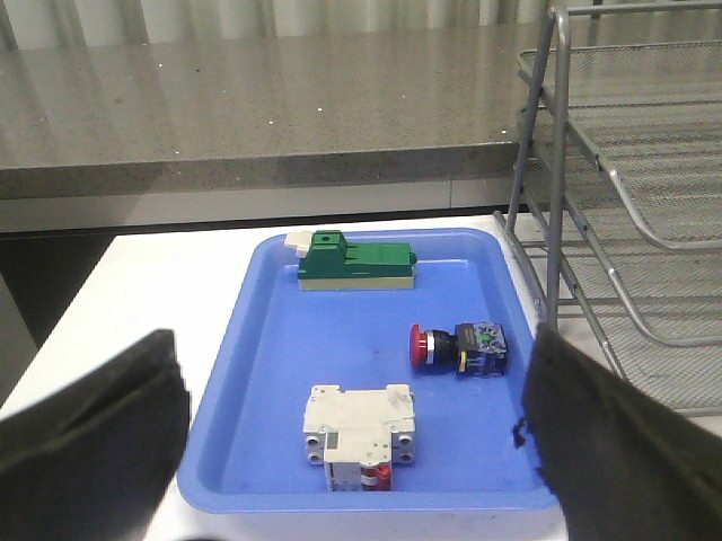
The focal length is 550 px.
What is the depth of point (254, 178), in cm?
65.2
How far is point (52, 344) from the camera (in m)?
0.522
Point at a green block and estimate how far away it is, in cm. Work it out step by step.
Location: (334, 258)
Edges: (301, 260), (415, 260)
Apparent size = 415 - 301 = 114 px
Actual size ~ 11.4 cm
Depth = focal length * actual size / apparent size = 550 * 11.4 / 114 = 55.0 cm
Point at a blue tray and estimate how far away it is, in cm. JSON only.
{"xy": [291, 340], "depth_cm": 50.6}
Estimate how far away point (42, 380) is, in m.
0.482
